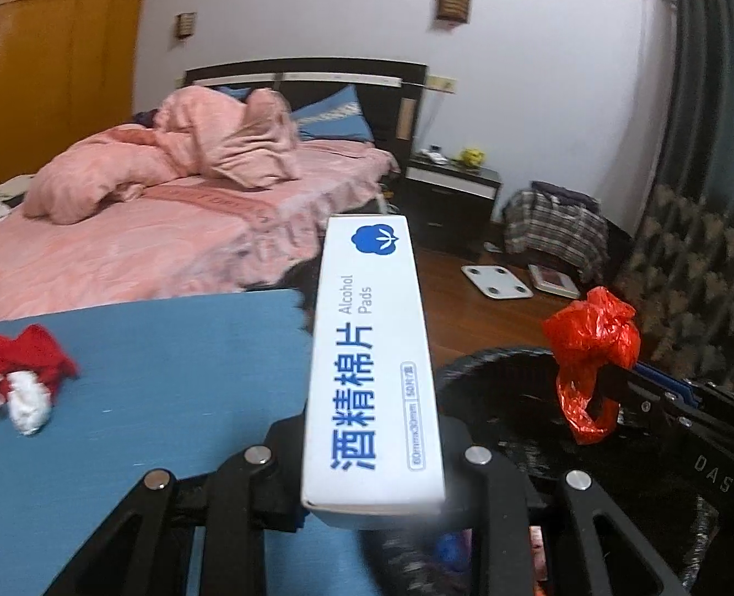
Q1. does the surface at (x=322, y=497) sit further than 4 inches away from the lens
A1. No

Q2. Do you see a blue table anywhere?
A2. Yes

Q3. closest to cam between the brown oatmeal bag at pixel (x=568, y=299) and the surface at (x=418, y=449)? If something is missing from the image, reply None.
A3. None

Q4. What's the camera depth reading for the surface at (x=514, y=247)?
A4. Close to 69.0 inches.

